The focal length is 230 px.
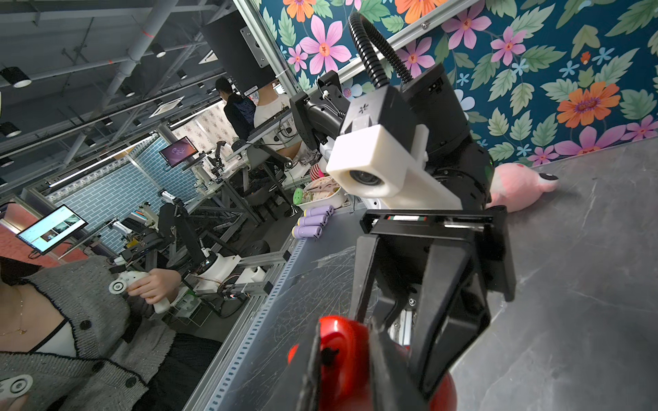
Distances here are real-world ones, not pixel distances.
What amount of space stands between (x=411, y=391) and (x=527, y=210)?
56.4 centimetres

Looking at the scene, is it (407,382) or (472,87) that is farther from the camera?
(472,87)

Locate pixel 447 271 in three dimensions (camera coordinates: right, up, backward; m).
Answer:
(0.061, -0.037, -0.130)

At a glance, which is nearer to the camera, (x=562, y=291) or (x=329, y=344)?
(x=329, y=344)

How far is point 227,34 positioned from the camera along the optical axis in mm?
664

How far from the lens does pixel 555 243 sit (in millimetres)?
407

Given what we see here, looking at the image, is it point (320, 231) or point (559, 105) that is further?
point (320, 231)

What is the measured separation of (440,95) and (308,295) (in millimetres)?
576

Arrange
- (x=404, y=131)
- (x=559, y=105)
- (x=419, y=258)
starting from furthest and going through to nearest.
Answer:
(x=559, y=105) > (x=419, y=258) > (x=404, y=131)

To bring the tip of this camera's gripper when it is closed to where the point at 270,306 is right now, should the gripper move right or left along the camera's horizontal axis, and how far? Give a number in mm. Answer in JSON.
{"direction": "left", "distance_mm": 203}

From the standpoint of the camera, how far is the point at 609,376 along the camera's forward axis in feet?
0.886

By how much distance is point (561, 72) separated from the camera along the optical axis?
1.590 feet

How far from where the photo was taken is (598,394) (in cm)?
26.4

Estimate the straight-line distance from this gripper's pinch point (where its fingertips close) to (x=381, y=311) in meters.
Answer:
0.103

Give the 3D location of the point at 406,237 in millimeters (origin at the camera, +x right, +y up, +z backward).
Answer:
(45, -24, -155)

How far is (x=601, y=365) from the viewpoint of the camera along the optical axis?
27.9cm

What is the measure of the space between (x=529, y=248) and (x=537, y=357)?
0.179 meters

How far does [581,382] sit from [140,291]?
1.113 m

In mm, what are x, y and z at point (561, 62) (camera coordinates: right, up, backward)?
(458, 266, -475)

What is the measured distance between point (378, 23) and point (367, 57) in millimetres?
456

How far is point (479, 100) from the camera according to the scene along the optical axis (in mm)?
557

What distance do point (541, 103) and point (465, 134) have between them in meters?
0.504

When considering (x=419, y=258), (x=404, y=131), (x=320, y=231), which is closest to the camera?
(x=404, y=131)

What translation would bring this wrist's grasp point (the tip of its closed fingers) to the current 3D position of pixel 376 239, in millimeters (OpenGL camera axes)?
(27, 24, -76)

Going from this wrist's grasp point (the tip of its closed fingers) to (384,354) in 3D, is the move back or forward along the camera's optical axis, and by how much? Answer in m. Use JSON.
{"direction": "back", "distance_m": 0.020}

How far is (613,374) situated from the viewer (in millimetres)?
269
